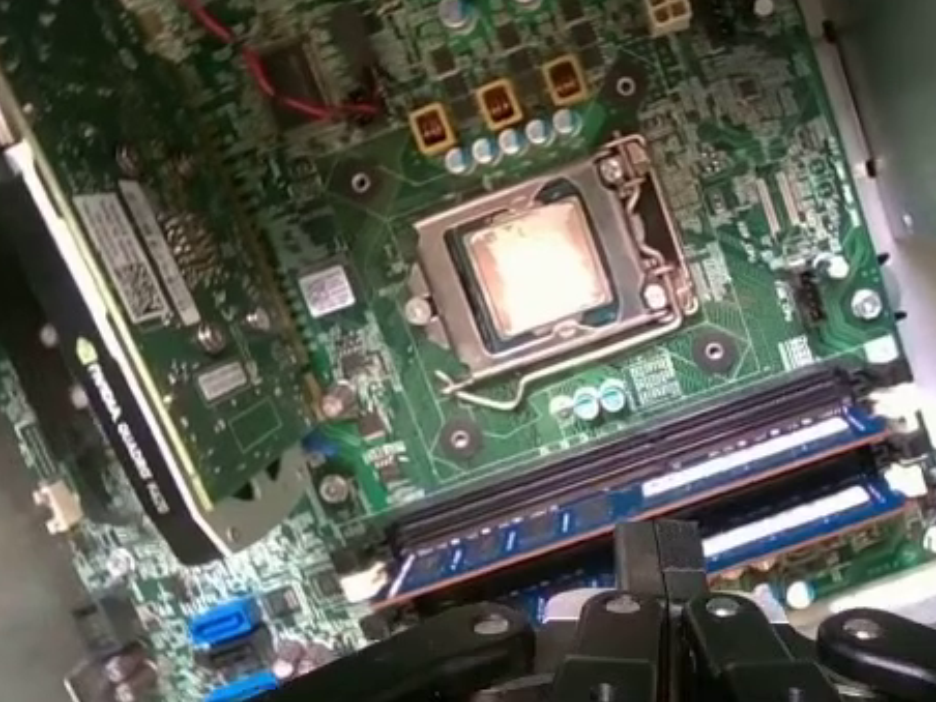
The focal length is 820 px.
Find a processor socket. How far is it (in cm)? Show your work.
Location: (556, 272)
Opposite edges: (427, 329), (674, 229)
Span in the image = √((674 − 427)² + (329 − 229)²) = 266 px
Physical span ≈ 7.2 cm
Depth = focal length × physical span / span in the image = 820 × 7.2 / 266 = 22.2 cm
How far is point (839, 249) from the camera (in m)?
0.22
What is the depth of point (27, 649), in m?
0.21
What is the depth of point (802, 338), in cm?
22.6
